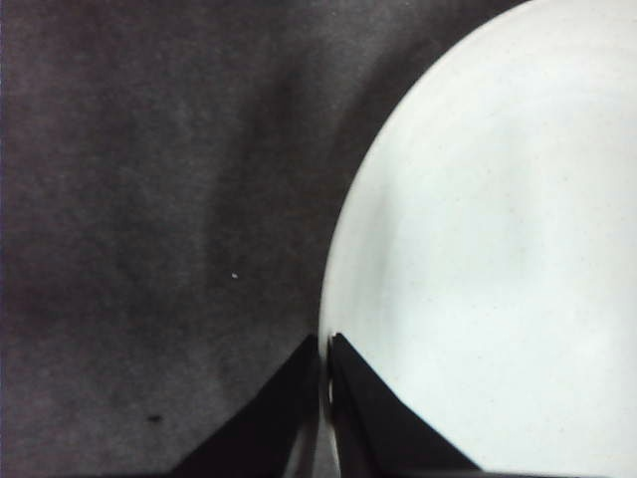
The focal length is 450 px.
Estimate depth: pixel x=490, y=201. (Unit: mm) Around 149 millimetres.
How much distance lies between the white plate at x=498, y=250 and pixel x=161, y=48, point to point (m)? It's about 0.121 metres.
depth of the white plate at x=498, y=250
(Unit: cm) 15.0 centimetres or so.
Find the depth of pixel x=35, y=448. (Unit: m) About 0.129 metres.
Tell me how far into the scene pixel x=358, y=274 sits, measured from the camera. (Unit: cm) That's 14.1 centimetres.
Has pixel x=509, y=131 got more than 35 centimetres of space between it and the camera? no
